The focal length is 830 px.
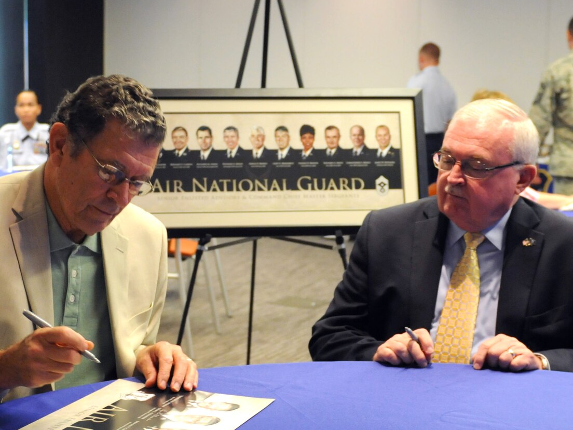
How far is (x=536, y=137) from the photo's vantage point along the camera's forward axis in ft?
7.13

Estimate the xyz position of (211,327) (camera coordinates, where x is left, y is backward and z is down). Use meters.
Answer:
(0.49, -5.35, 0.73)

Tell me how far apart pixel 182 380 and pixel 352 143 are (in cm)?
187

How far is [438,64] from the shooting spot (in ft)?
29.9

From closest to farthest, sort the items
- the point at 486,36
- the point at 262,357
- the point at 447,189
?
the point at 447,189, the point at 262,357, the point at 486,36

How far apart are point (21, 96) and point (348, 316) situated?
5526 millimetres

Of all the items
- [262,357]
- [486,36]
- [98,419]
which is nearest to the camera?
[98,419]

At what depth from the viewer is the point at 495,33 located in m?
9.07

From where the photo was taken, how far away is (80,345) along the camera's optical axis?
1269mm

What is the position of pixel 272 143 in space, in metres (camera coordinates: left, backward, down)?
(0.05, -3.19, -0.27)

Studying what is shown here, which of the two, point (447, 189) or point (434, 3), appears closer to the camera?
point (447, 189)

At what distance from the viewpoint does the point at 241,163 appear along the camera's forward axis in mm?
3147

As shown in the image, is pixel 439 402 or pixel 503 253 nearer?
pixel 439 402

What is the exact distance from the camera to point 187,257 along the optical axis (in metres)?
5.23

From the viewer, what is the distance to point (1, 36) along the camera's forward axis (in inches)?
410

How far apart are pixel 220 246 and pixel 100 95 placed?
1.56 metres

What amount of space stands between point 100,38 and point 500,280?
9.92 meters

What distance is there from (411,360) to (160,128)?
693mm

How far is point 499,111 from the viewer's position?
7.02 ft

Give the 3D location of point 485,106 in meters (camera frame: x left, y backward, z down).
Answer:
(-0.51, -2.16, -0.28)

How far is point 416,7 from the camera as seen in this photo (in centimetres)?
944

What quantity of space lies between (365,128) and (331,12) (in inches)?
274

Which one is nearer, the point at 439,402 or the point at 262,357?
the point at 439,402
